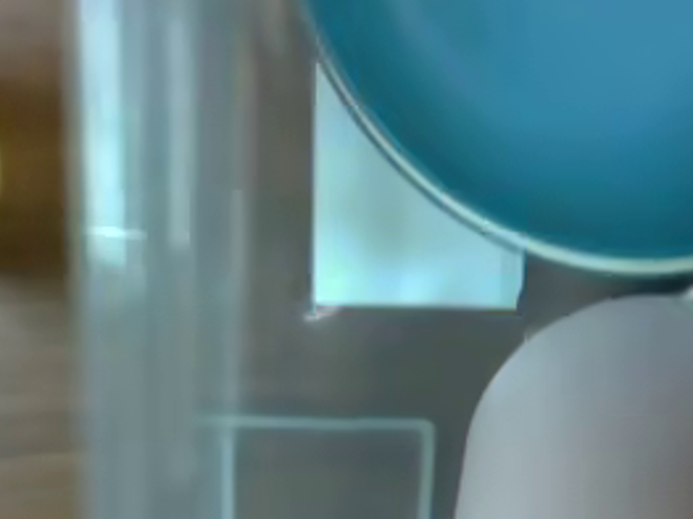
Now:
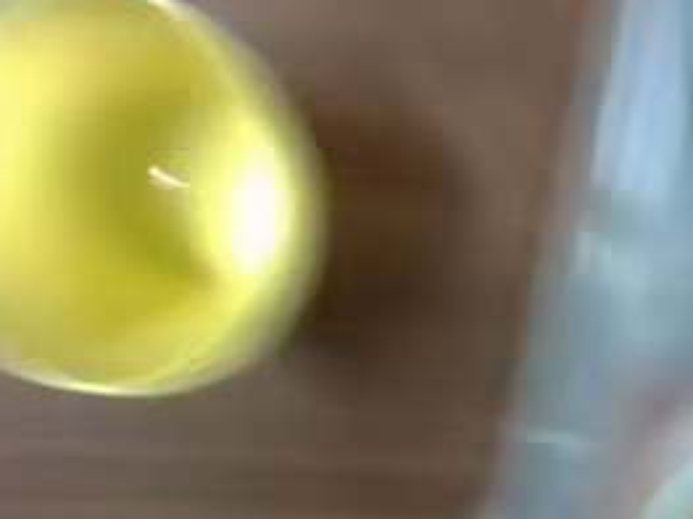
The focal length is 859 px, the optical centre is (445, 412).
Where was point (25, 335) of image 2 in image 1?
out of view
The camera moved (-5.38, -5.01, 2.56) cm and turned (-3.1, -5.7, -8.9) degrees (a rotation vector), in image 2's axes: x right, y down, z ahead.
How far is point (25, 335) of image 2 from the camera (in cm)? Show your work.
Match in image 1: out of view, so can't triangulate
Estimated depth ≈ 17.6 cm
